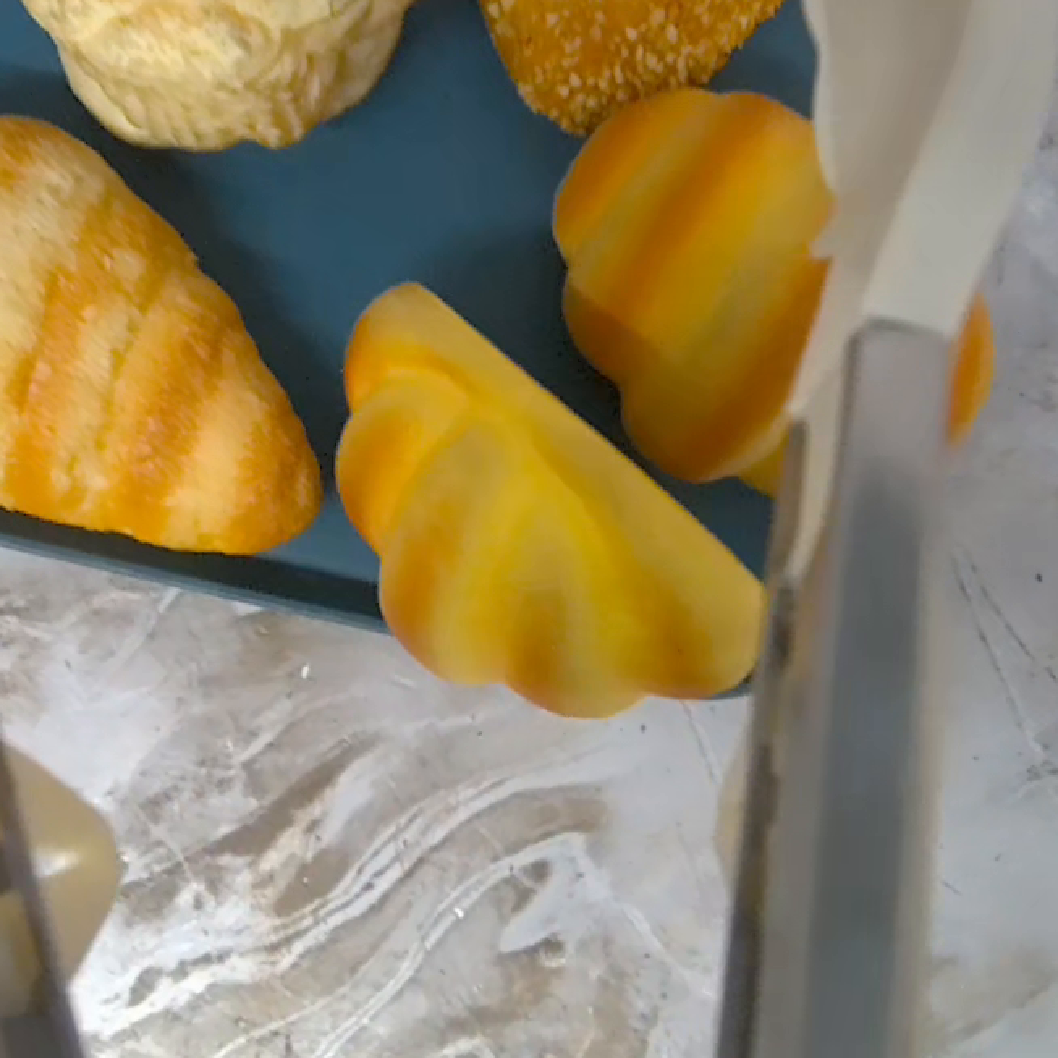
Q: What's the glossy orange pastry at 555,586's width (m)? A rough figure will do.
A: About 0.05 metres
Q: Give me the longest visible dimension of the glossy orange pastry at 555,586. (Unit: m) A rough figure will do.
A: About 0.07 metres
